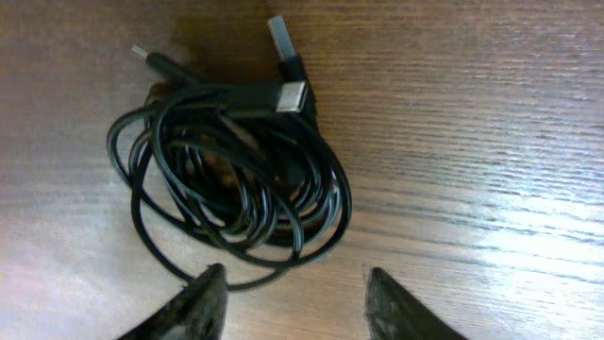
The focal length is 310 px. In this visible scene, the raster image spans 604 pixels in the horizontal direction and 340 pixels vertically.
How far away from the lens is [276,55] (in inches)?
4.26

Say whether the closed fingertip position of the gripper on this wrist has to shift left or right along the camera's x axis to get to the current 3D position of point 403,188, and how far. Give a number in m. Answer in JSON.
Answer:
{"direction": "right", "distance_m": 0.042}

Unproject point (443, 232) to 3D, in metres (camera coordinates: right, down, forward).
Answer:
(0.061, 0.027, 0.129)

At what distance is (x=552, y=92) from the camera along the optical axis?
3.79 inches

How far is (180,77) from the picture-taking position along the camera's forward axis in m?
0.10

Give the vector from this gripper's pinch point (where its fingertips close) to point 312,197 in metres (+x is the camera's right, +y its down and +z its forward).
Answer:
(0.005, -0.024, 0.018)

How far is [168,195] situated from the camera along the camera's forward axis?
0.15 m

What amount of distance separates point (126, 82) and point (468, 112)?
132mm

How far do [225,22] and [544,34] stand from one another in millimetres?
101

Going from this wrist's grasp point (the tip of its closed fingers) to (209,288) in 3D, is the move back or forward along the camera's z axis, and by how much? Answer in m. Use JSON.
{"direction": "back", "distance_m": 0.018}

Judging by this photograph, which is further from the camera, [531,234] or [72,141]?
[72,141]

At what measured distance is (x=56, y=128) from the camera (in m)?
0.14

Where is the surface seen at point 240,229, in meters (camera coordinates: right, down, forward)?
(-0.024, 0.025, 0.124)

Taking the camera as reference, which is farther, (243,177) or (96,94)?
(96,94)

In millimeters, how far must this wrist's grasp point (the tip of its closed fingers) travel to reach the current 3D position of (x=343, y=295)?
74

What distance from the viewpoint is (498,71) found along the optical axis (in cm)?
9.7

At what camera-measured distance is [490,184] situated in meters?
0.12

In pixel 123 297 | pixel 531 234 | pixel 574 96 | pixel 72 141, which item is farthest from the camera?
pixel 123 297

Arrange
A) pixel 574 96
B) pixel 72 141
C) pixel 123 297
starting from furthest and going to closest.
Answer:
pixel 123 297 → pixel 72 141 → pixel 574 96

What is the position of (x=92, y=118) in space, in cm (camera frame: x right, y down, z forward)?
(-9.4, -2.3, 13.8)

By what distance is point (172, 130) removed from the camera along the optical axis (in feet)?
0.34

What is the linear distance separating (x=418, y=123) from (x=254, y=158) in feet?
0.20

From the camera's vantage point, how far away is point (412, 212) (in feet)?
0.42

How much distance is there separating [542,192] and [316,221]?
3.33 inches

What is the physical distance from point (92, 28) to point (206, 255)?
0.12 metres

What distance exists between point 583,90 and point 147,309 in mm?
248

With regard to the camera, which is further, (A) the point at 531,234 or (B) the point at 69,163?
(B) the point at 69,163
